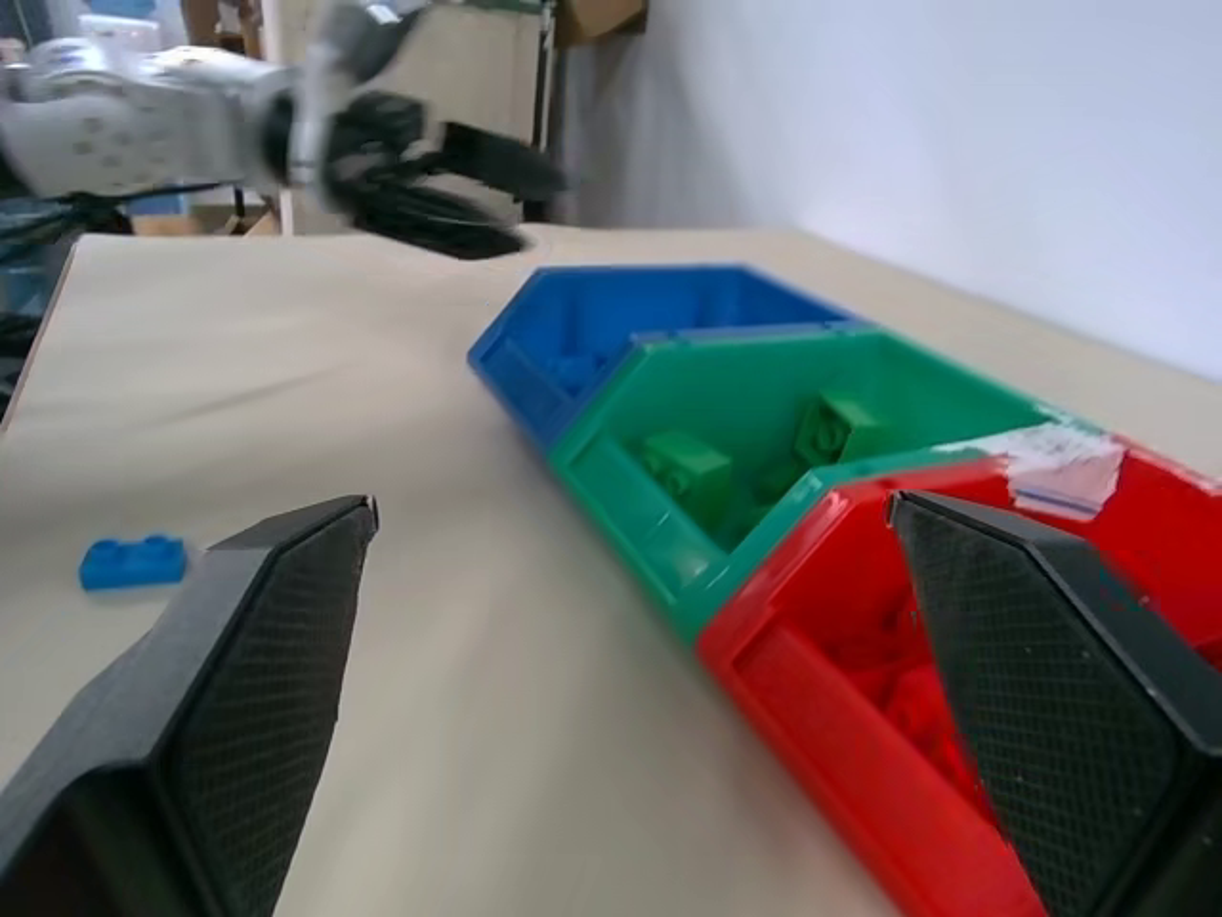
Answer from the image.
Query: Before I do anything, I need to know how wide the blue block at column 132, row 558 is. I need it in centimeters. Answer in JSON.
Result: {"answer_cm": 1.7}
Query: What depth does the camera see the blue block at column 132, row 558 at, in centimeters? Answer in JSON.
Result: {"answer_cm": 27.0}
